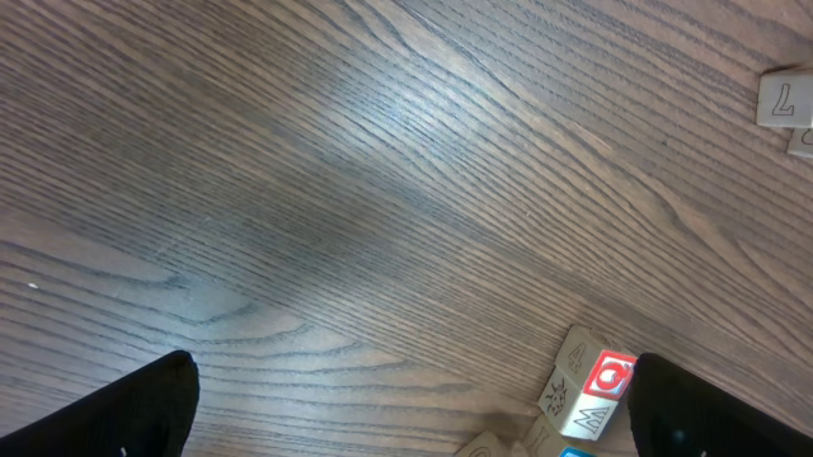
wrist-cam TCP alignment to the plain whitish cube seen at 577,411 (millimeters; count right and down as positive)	(102, 134)
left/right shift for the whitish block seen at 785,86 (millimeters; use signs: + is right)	211
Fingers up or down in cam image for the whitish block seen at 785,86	up
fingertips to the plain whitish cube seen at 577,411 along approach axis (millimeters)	102
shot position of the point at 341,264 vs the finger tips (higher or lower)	higher
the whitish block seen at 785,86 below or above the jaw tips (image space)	above
